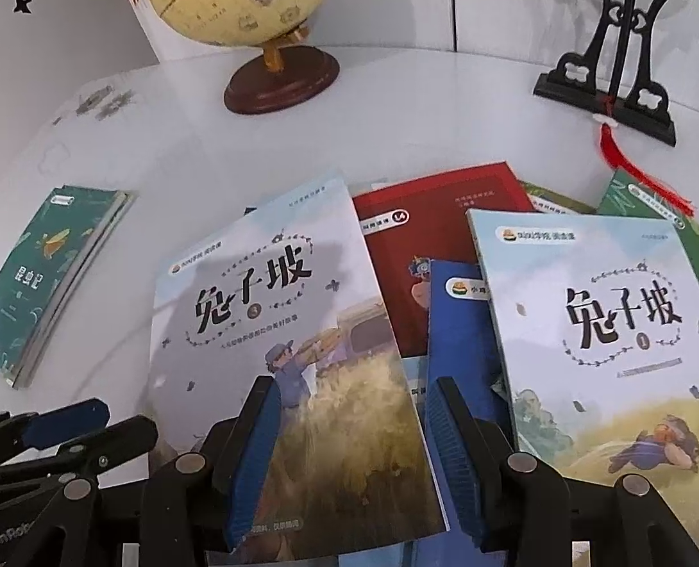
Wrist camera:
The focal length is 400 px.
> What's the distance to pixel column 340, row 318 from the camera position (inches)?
The camera is separated from pixel column 340, row 318 by 8 inches.
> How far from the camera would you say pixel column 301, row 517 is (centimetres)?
The distance between the lens and pixel column 301, row 517 is 15 centimetres.
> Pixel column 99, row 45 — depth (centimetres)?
The depth of pixel column 99, row 45 is 123 centimetres.
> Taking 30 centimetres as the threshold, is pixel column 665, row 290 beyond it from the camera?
no
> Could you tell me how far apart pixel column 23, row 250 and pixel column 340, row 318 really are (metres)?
From pixel column 23, row 250 to pixel column 340, row 318 it is 0.40 metres.
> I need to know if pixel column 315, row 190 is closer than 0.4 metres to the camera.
yes
